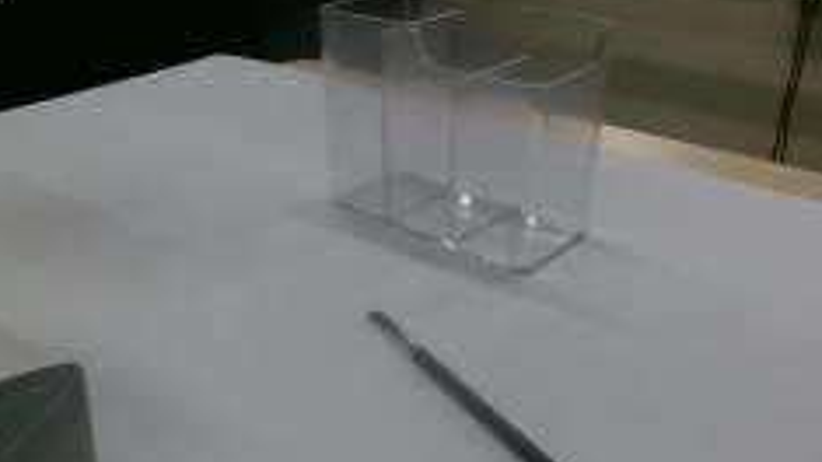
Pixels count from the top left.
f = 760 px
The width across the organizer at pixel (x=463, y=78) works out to 13 cm.
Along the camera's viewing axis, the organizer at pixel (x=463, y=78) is 31 cm out.
